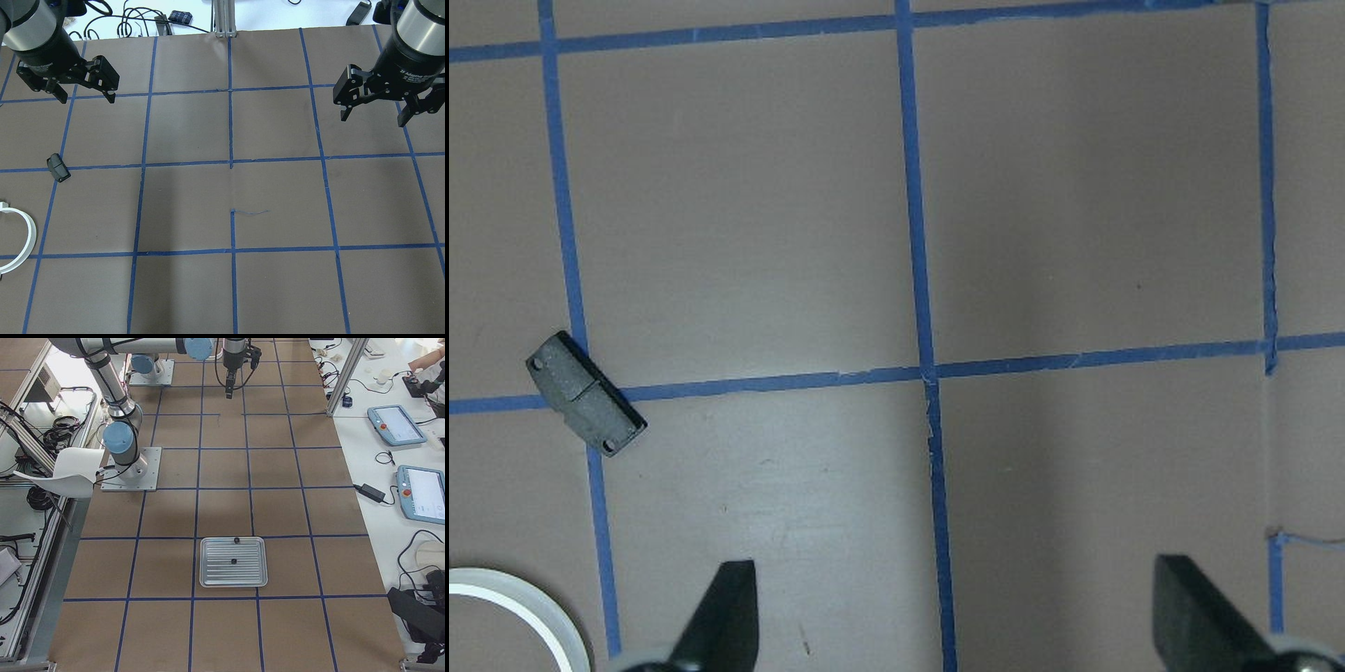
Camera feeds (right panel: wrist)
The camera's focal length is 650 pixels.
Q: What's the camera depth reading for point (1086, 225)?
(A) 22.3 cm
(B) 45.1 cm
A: B
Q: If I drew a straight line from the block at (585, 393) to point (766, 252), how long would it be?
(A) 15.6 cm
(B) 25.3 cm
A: A
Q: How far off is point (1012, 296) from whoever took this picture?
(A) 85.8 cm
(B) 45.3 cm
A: B
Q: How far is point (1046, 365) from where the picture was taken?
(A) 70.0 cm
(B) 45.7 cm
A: B
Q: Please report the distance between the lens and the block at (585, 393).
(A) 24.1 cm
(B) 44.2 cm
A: B
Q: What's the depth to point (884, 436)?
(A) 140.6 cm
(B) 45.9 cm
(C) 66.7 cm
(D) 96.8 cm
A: B
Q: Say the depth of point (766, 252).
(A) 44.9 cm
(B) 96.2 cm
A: A
